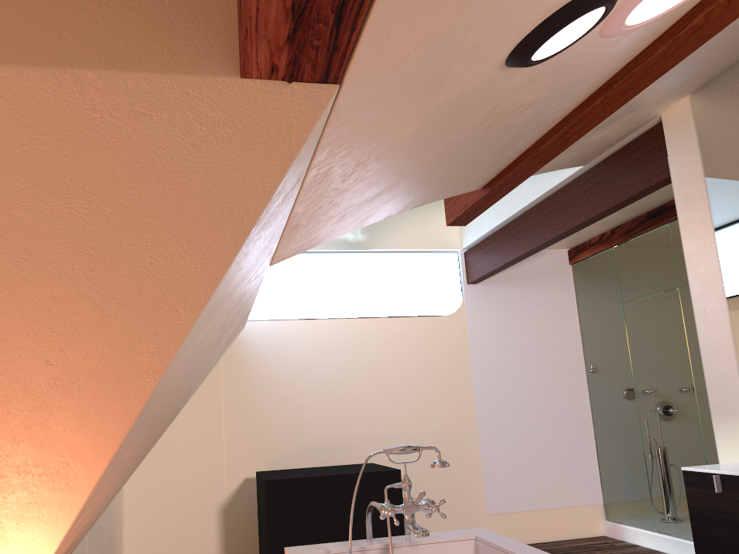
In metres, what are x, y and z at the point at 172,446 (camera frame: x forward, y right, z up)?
(5.15, -1.50, -1.29)

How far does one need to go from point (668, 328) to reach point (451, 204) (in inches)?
98.3

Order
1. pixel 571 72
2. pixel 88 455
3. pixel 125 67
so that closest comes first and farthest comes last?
pixel 125 67 → pixel 88 455 → pixel 571 72

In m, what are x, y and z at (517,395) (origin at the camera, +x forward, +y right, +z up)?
(5.86, 1.27, -1.02)

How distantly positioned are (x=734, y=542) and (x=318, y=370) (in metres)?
3.51

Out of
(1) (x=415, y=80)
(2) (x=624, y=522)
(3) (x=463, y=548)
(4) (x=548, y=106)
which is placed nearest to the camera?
(1) (x=415, y=80)

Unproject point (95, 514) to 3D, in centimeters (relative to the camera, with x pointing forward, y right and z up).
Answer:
(237, -97, -84)

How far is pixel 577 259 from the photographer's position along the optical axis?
20.2ft

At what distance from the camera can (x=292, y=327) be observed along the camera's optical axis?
5.56 metres

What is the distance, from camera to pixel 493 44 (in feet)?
3.82

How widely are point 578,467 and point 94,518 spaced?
4447 millimetres

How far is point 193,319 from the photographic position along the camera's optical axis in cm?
119

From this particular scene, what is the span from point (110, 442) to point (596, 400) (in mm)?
5155

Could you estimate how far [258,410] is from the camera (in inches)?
211

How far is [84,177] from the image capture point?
0.93m

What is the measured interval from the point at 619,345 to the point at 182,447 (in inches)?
140

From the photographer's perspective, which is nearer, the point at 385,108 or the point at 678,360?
the point at 385,108

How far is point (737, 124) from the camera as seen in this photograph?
2.97 meters

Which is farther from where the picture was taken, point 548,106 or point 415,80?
point 548,106

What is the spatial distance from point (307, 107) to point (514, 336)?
17.4ft

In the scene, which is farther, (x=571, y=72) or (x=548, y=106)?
(x=548, y=106)

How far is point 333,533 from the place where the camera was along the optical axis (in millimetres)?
4222

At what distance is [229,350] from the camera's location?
540 centimetres
